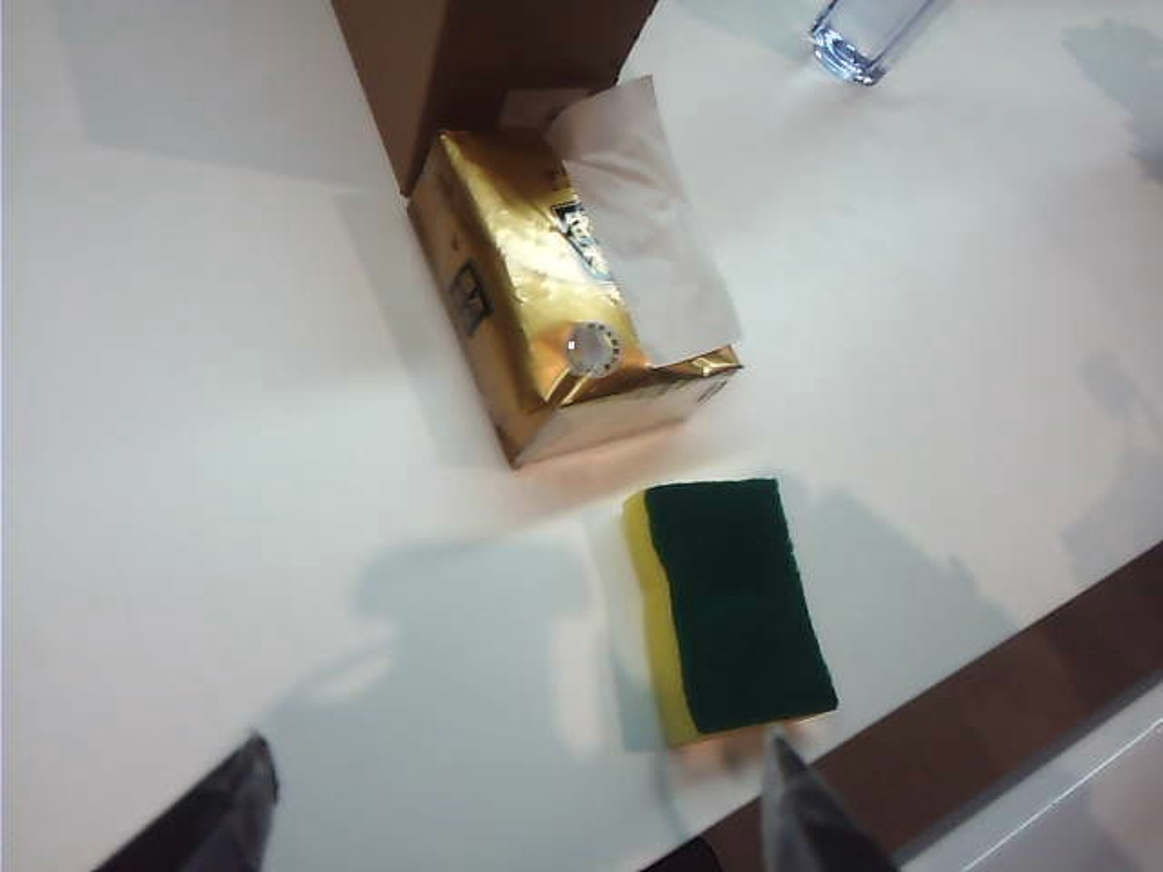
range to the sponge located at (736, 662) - 33.4 cm
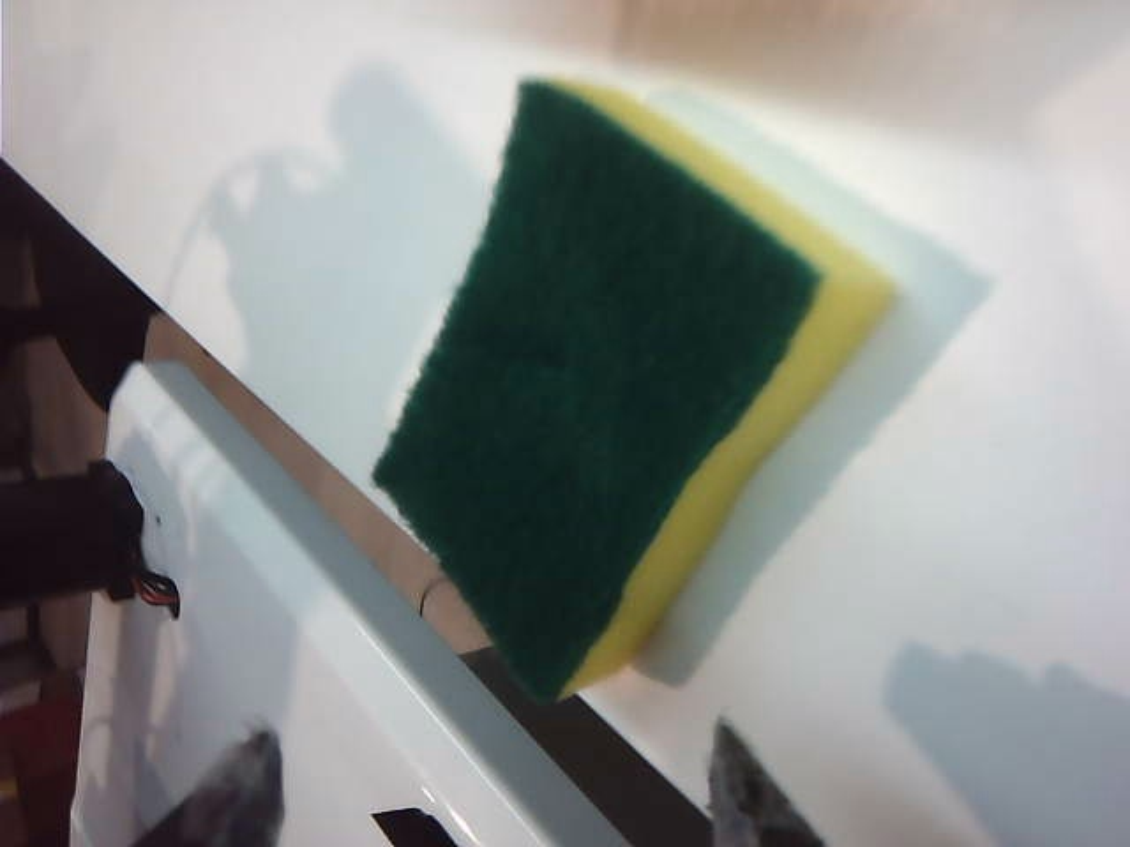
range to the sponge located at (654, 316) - 13.2 cm
